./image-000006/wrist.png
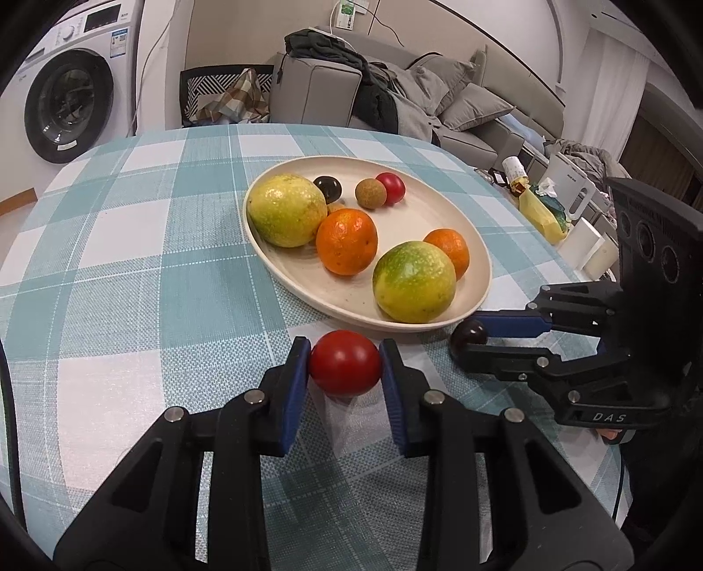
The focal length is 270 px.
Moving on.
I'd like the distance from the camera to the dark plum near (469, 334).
14.6 cm
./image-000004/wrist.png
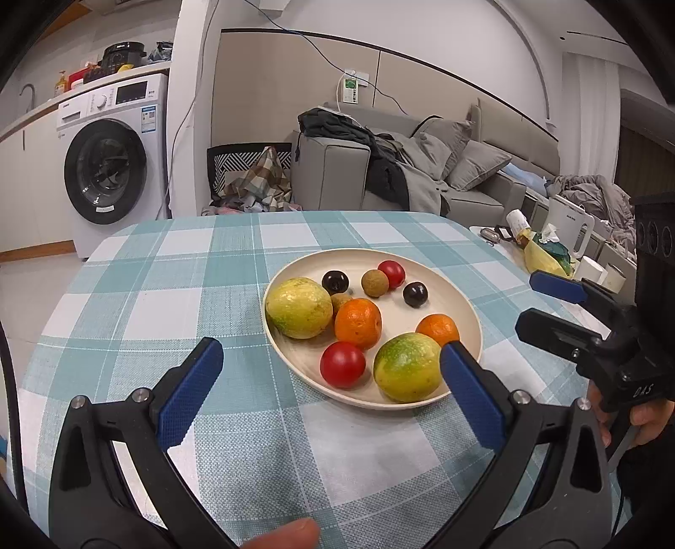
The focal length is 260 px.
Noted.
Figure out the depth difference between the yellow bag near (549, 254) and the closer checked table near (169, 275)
26.3 cm
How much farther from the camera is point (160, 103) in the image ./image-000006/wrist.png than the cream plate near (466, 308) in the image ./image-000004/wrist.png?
47.0 cm
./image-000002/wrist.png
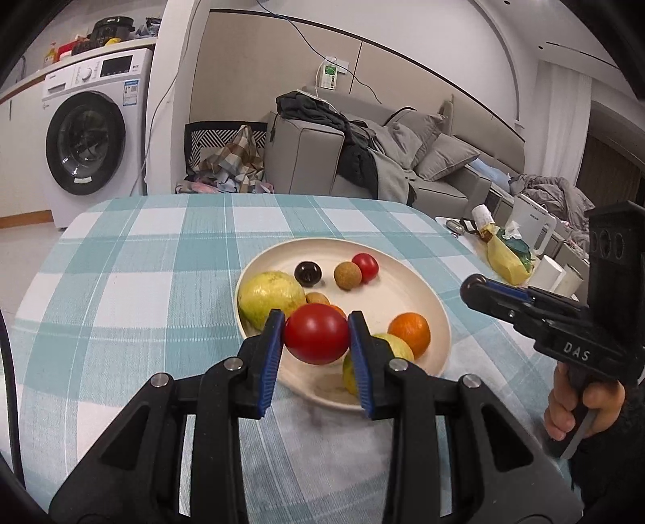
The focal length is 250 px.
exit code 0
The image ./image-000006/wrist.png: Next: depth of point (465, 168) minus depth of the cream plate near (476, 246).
23.1 cm
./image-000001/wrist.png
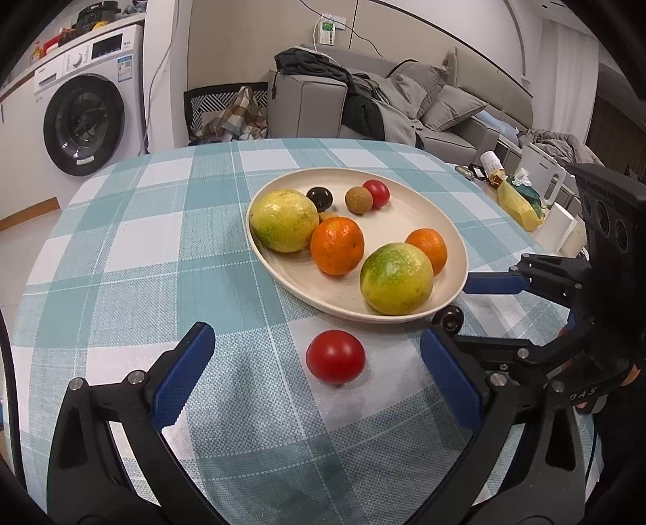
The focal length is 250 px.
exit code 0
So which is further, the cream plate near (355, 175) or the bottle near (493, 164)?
the bottle
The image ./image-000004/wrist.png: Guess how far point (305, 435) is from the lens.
14.0 cm
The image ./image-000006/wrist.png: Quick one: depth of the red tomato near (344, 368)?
10.1 cm
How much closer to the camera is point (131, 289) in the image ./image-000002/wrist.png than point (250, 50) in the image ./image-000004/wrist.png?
89.0 cm
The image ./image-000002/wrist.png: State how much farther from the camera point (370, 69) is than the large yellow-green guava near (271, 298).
118.0 cm
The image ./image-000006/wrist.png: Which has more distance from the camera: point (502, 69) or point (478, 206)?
point (502, 69)
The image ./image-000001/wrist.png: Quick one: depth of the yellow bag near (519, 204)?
48.2 cm
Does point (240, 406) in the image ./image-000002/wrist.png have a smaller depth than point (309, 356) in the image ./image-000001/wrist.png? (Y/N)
Y
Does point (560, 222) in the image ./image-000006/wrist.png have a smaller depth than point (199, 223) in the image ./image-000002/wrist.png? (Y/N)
N
